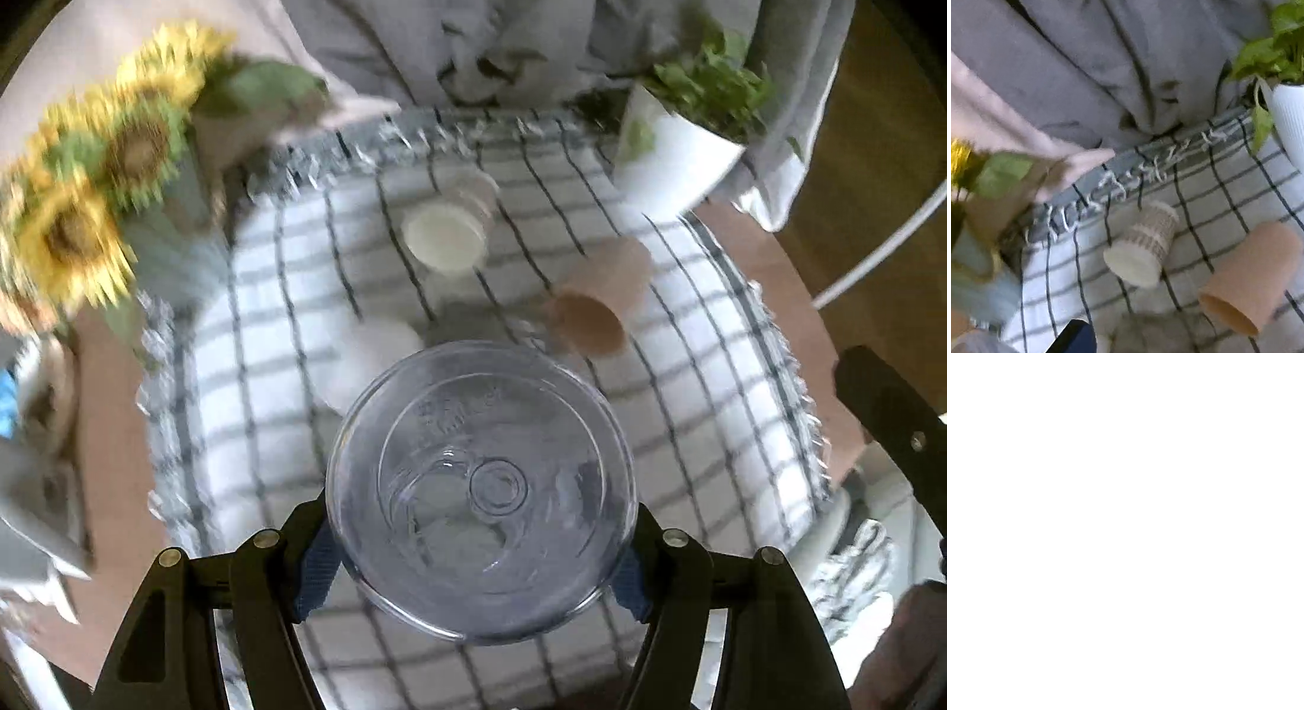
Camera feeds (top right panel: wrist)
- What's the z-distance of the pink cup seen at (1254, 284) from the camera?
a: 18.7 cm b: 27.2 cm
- b
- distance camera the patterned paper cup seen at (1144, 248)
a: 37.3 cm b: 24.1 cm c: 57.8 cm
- a
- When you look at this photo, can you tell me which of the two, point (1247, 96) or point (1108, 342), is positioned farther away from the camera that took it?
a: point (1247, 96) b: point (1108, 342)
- a
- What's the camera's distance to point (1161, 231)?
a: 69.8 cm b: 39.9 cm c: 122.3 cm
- b
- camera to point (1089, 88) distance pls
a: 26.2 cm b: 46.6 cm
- b
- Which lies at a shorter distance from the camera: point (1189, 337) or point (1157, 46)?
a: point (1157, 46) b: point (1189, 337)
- b
